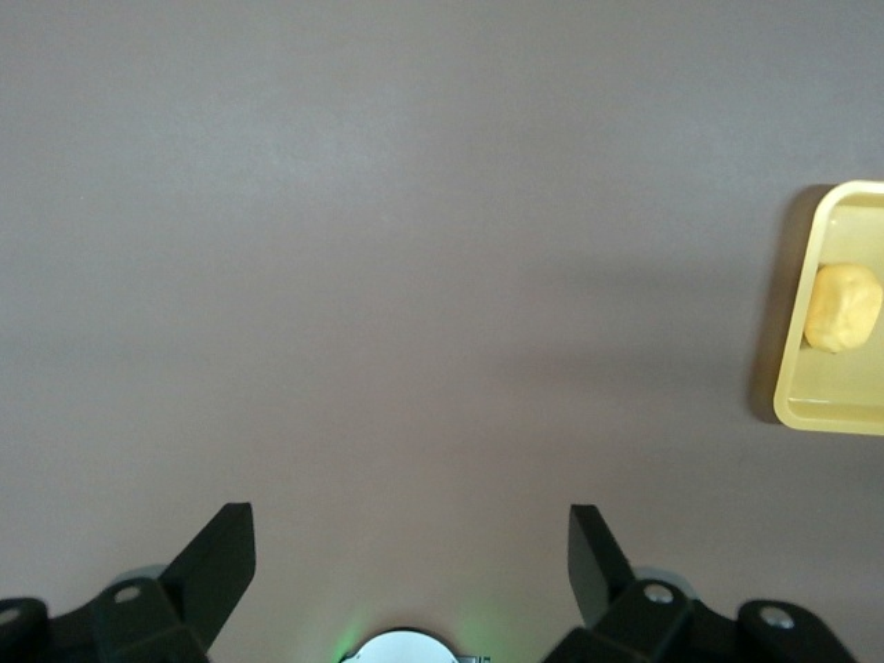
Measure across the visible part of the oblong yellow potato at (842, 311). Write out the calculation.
Real span ≈ 8.9 cm
Edges: (833, 351), (855, 264)
Span in pixels = √((855 − 833)² + (351 − 264)²) = 90 px
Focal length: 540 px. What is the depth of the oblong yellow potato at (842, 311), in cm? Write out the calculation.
Depth = focal length × real span ÷ span in pixels = 540 × 8.9 ÷ 90 = 53.4 cm
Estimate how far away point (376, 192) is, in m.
0.560
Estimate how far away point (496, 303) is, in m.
0.580
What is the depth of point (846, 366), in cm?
57.8
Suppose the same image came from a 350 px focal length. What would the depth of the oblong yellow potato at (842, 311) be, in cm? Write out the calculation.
Depth = focal length × real span ÷ span in pixels = 350 × 8.9 ÷ 90 = 34.6 cm
